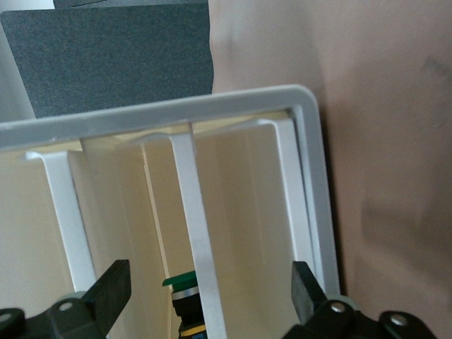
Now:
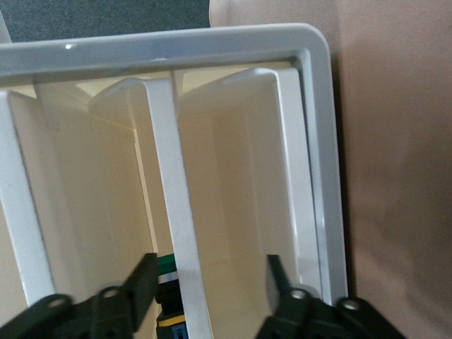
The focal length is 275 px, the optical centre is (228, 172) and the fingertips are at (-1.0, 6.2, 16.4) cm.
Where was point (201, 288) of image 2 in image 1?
[218, 300]
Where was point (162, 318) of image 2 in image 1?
[183, 328]
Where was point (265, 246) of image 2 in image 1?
[268, 256]
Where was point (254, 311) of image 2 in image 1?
[261, 319]
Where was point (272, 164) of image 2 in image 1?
[274, 190]
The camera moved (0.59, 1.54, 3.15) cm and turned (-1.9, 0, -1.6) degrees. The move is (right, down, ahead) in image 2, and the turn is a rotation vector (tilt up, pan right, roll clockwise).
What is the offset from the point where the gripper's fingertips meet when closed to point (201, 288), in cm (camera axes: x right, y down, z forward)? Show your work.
Same point in image 1: (218, 300)
Lens distortion: small
Without the rotation = (218, 300) rotated by (1.9, 0, 1.6) degrees = (215, 289)
Shift in x = 215 - 201 = 14 px
Pixels from centre = 215 - 228 = -13 px
Depth = (focal length × move right - pixels from centre × move ahead) / shift = (275 × 0.59 - (-13) × 3.15) / 14 = (162.25 - (-40.95)) / 14 = 203.2 / 14 = 14.5 cm
Right of the camera = (x - centre x) × depth / focal length = (201 - 228) × 14.5 / 275 = -1.4 cm
Down from the camera = (y - centre y) × depth / focal length = (288 - 172) × 14.5 / 275 = 6.1 cm
Offset = (right, down, depth) - fingertips = (-1.4, 6.1, 14.5) - (-1.0, 6.2, 16.4) = (-0.4, -0.1, -1.9) cm
Between the fingers? yes
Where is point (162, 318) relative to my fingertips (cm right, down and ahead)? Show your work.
Same point in image 1: (183, 328)
Lens distortion: small
Without the rotation = (183, 328) rotated by (1.9, 0, 1.6) degrees = (180, 315)
Shift in x = 180 - 162 = 18 px
Pixels from centre = 180 - 228 = -48 px
Depth = (focal length × move right - pixels from centre × move ahead) / shift = (275 × 0.59 - (-48) × 3.15) / 18 = (162.25 - (-151.2)) / 18 = 313.45 / 18 = 17.4 cm
Right of the camera = (x - centre x) × depth / focal length = (162 - 228) × 17.4 / 275 = -4.2 cm
Down from the camera = (y - centre y) × depth / focal length = (318 - 172) × 17.4 / 275 = 9.2 cm
Offset = (right, down, depth) - fingertips = (-4.2, 9.2, 17.4) - (-1.0, 6.2, 16.4) = (-3.2, 3.0, 1.0) cm
Between the fingers? no
